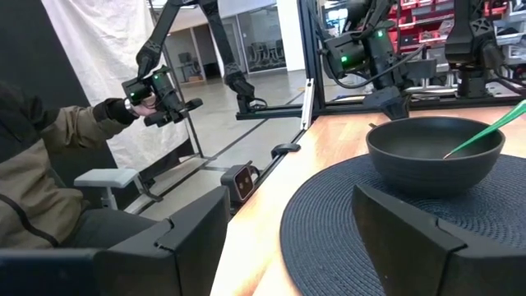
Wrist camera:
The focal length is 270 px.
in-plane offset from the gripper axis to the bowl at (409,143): Right: 21.2 cm and down: 7.7 cm.
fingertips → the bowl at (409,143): 36.6 cm.
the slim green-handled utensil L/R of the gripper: Right.
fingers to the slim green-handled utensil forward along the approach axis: 20.6 cm.
